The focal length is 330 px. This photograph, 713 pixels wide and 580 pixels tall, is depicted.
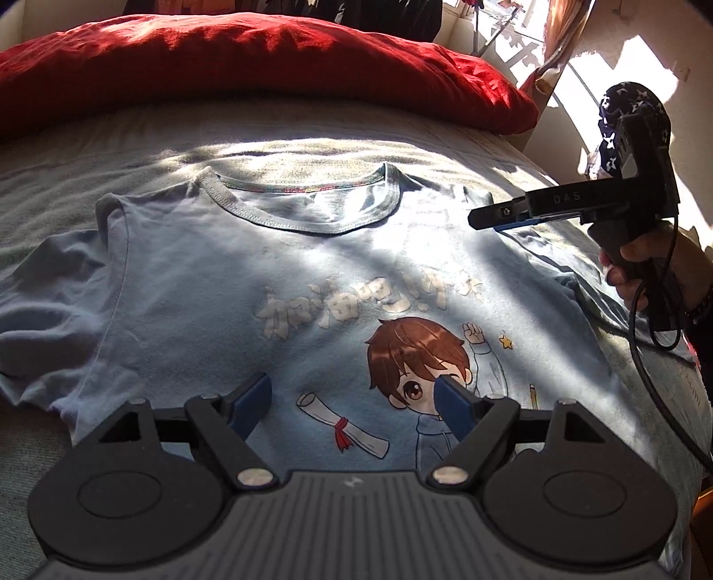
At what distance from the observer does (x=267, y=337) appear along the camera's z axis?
170mm

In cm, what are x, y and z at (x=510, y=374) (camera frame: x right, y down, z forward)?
(10.2, 4.8, 19.4)

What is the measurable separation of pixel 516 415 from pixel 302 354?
11.2 cm

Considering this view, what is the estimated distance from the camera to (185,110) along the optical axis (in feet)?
1.229

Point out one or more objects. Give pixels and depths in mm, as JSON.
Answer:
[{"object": "sleeve hem", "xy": [610, 312], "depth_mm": 292}, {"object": "light-blue shirt", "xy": [250, 286], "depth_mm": 190}, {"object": "bed", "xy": [312, 134], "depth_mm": 389}]

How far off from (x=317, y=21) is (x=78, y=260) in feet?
2.463

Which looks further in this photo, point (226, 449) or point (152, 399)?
point (152, 399)

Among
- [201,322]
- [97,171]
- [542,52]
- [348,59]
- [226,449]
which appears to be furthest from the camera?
[542,52]

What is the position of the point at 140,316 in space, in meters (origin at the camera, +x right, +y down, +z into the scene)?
(-0.115, 0.009, 0.154)

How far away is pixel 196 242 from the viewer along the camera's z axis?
0.206 metres

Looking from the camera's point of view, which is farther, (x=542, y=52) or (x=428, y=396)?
(x=542, y=52)

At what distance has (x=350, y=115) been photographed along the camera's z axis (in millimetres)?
475

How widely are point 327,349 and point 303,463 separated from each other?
6.3 cm

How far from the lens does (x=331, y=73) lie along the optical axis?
0.468 metres

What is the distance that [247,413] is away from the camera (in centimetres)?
11.4

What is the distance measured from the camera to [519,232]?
1.100ft

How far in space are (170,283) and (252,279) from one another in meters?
0.051

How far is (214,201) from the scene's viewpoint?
24.1 centimetres
